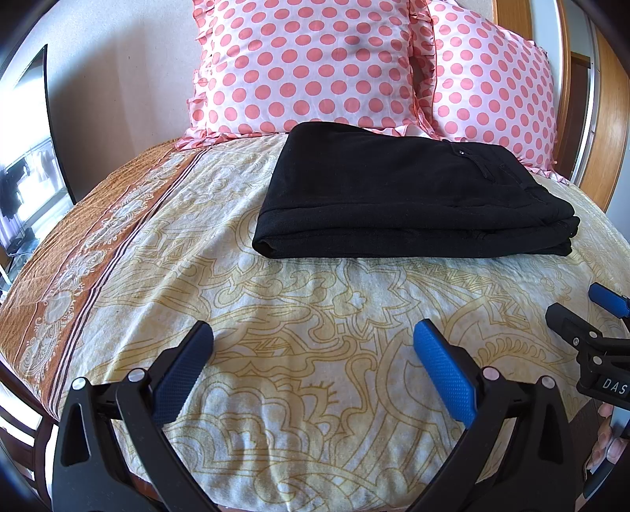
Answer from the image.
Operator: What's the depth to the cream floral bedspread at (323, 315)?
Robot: 12.7 cm.
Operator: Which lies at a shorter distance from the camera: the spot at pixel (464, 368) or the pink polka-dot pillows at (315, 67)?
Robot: The spot at pixel (464, 368).
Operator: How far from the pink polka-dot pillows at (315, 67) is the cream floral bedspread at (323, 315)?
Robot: 42.1 cm.
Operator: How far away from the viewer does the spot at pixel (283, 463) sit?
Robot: 7.0 cm.
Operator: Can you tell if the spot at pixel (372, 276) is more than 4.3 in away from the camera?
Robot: Yes.
